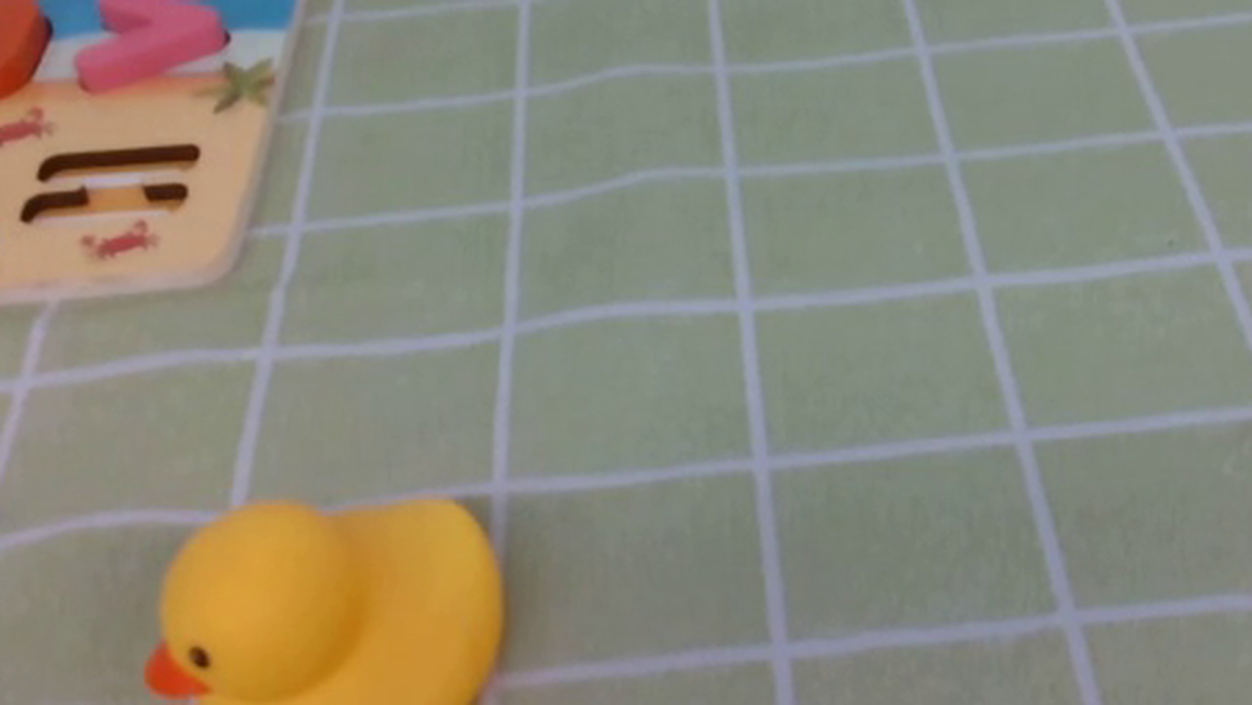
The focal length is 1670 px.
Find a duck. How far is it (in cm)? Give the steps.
Pixel: (326, 642)
Endpoints: (159, 645), (498, 645)
Apparent size = 498 - 159 = 339 px
Real size ≈ 5.8 cm
Distance from the camera = focal length × real size / apparent size = 1670 × 5.8 / 339 = 28.6 cm
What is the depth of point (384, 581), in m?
0.297
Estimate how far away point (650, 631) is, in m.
0.319
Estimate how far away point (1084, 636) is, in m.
0.315
